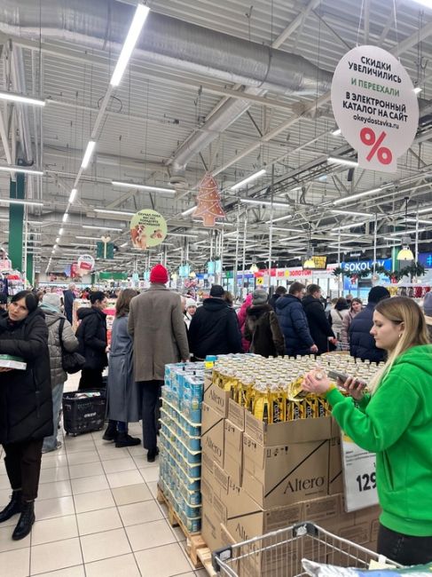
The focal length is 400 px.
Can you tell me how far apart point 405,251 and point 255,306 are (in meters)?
8.19

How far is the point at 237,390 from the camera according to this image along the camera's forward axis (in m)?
2.18

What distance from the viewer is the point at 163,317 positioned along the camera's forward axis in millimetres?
3900

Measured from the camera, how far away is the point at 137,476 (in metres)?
3.73

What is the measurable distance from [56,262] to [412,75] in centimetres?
3966

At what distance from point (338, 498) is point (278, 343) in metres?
2.59

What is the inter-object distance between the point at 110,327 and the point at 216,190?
3.49 m

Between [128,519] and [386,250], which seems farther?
[386,250]

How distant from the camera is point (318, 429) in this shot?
1926 mm

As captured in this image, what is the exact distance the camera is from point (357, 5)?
5402mm

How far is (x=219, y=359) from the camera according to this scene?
283cm

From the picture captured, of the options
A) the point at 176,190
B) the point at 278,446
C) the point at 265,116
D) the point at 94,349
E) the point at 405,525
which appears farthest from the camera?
the point at 176,190

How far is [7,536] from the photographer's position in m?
2.79

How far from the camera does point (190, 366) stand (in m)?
3.17

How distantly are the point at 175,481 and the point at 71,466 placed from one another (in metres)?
1.57

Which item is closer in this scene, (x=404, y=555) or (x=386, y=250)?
(x=404, y=555)

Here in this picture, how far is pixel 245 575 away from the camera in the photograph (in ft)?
6.30

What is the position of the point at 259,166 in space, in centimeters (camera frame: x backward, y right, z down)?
(-1123, 122, -343)

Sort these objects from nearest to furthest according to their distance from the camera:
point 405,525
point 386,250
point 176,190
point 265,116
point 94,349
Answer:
point 405,525
point 94,349
point 265,116
point 176,190
point 386,250

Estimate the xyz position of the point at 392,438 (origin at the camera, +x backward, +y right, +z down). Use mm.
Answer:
(-1381, 610, 517)

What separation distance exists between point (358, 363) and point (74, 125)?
9196mm

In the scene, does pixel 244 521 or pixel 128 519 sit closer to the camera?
pixel 244 521

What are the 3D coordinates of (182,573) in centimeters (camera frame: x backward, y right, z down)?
(-246, -21, 175)
